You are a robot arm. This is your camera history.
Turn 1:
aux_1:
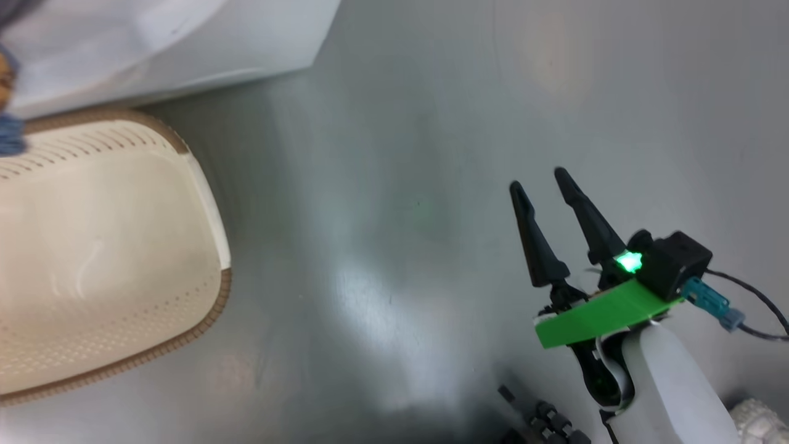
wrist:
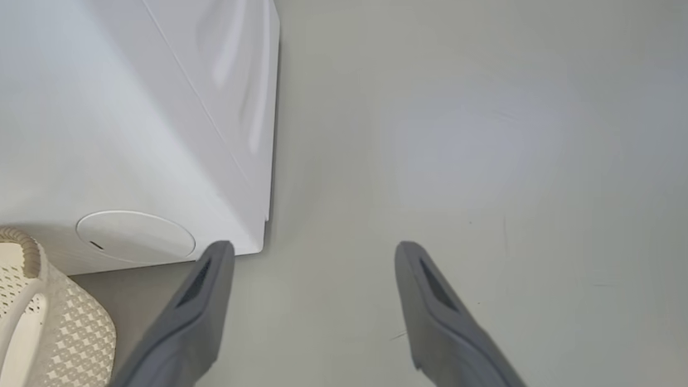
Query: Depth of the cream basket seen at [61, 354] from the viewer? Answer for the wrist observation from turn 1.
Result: Approximately 11.5 inches.
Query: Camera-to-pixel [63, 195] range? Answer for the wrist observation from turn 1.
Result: The depth is 11.7 inches.
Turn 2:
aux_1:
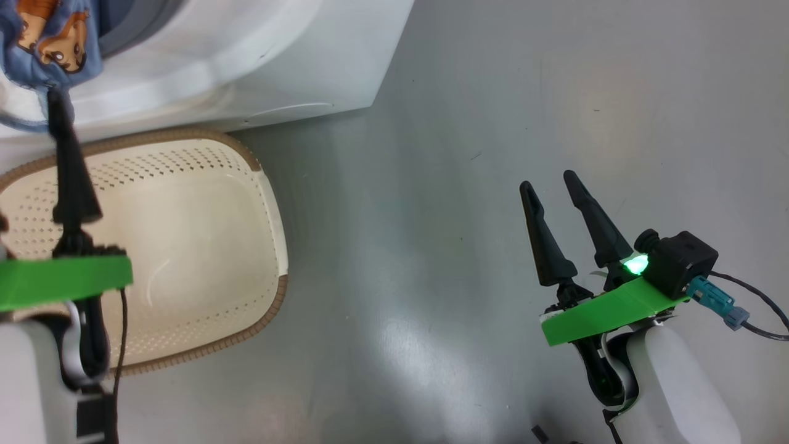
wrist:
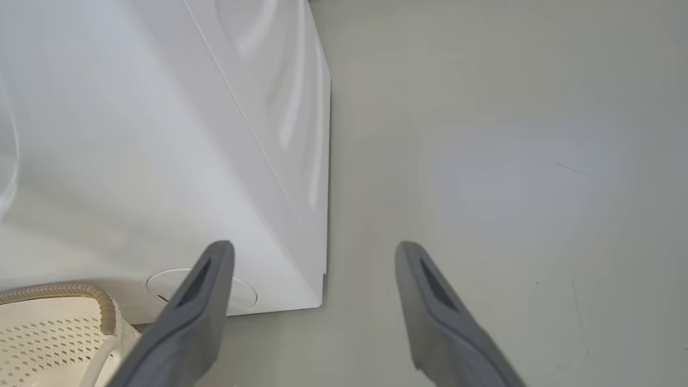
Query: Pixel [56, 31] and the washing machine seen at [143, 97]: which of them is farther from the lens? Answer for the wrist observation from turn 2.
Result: The washing machine seen at [143, 97] is the farther one.
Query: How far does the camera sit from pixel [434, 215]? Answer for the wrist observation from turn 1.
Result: 16.2 inches.
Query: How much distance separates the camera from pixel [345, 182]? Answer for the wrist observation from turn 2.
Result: Roughly 20.9 inches.
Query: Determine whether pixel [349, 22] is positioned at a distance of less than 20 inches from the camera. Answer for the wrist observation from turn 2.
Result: No.
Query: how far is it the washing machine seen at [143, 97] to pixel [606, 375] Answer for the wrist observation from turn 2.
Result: Somewhere around 15.2 inches.
